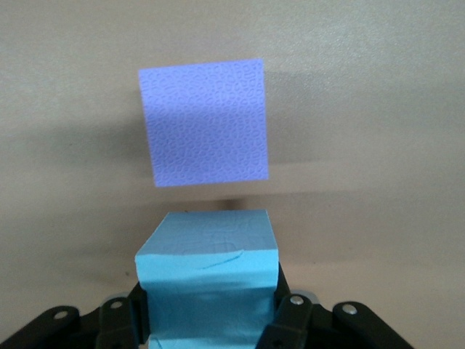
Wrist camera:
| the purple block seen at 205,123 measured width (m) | 0.058 |
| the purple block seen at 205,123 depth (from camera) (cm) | 13.4 |
